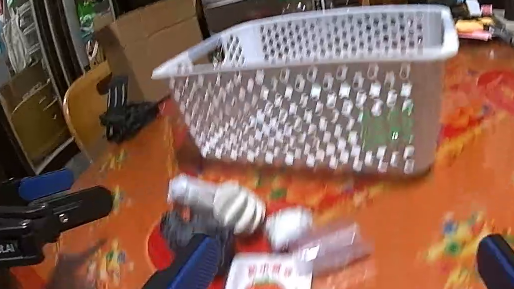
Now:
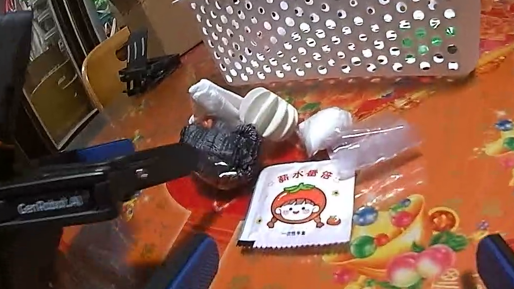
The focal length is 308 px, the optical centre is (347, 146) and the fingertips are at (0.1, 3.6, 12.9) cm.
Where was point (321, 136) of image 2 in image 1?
[284, 237]
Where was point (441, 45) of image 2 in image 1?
[399, 148]
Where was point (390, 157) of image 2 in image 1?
[342, 258]
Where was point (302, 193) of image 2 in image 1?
[268, 286]
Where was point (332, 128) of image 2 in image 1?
[293, 230]
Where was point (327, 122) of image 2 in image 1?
[290, 224]
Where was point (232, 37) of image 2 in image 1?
[207, 120]
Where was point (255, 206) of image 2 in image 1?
out of view
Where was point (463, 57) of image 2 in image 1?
[418, 160]
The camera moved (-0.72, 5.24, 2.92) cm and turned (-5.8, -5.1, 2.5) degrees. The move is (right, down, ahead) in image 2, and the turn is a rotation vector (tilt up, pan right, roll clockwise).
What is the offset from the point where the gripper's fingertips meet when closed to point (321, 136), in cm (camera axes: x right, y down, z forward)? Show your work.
In image 1: (284, 237)
Lens distortion: small
Corrected for the turn = (284, 237) rotated by (5.8, 5.1, -2.5) degrees = (317, 205)
Disparity in y = 205 - 136 = 69 px
Pixels from centre = 205 - 146 = 59 px
Depth = (focal length · move down - pixels from centre · move ahead) / disparity = (308 · 5.24 - 59 · 2.92) / 69 = (1613.92 - 172.28) / 69 = 1441.64 / 69 = 20.9 cm
Right of the camera = (x - centre x) · depth / focal length = (321 - 347) · 20.9 / 308 = -1.8 cm
Down from the camera = (y - centre y) · depth / focal length = (136 - 146) · 20.9 / 308 = -0.7 cm
From the fingertips = (right, down, depth) - fingertips = (-1.8, -0.7, 20.9) - (0.1, 3.6, 12.9) = (-1.9, -4.3, 8.0) cm
Would the fingertips close on that exact spot? no
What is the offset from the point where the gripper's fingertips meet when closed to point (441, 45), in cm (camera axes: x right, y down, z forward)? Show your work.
In image 1: (399, 148)
Lens distortion: too large to triangulate
Depth by eye ≈ 22.4 cm
Right of the camera ≈ 7.4 cm
Down from the camera ≈ -7.9 cm
From the fingertips = (right, down, depth) - fingertips = (7.4, -7.9, 22.4) - (0.1, 3.6, 12.9) = (7.3, -11.5, 9.5) cm
Would the fingertips close on that exact spot? no
